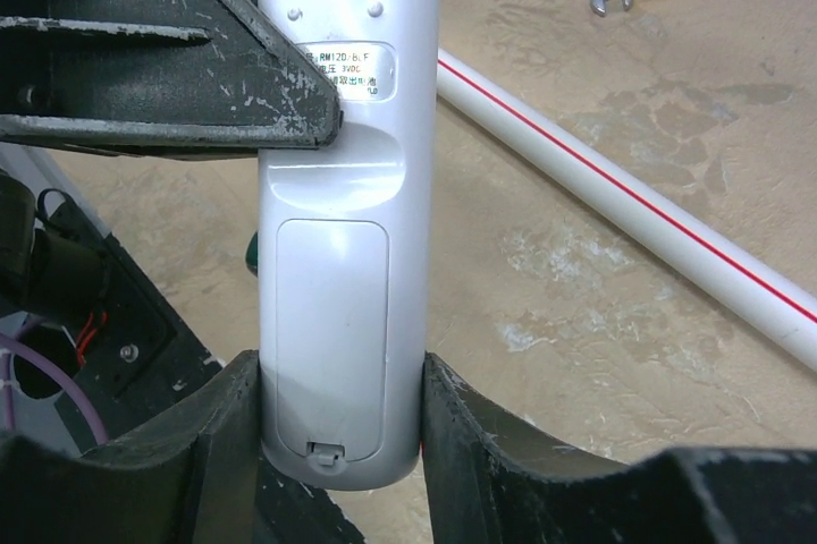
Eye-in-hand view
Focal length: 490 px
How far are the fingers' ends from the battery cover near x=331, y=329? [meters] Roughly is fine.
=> Around 0.03 m
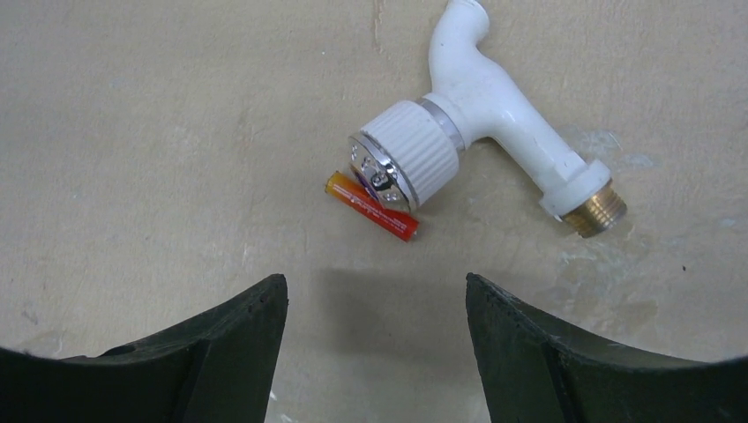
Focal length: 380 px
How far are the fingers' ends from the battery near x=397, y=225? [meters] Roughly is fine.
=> Around 0.03 m
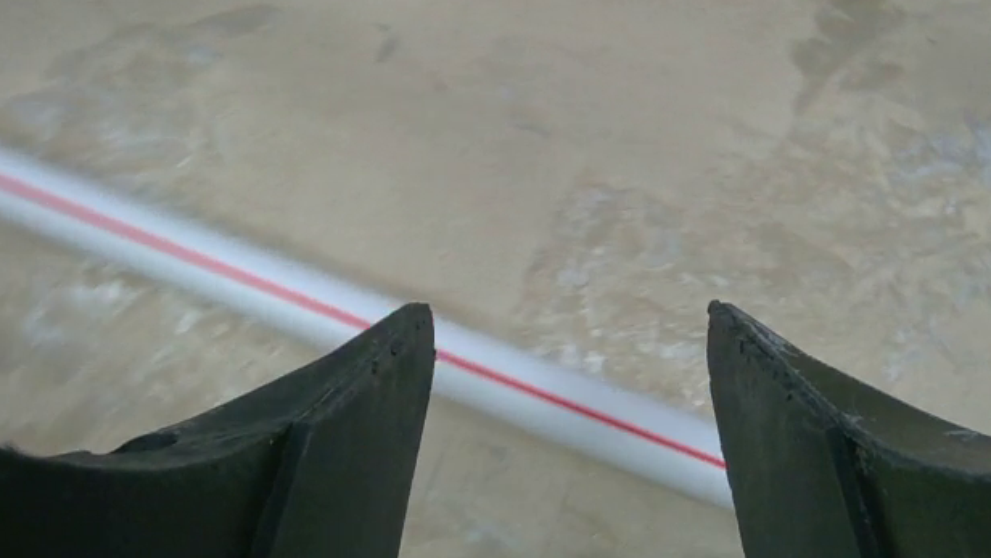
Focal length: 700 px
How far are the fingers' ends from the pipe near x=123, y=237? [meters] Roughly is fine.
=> Around 0.18 m
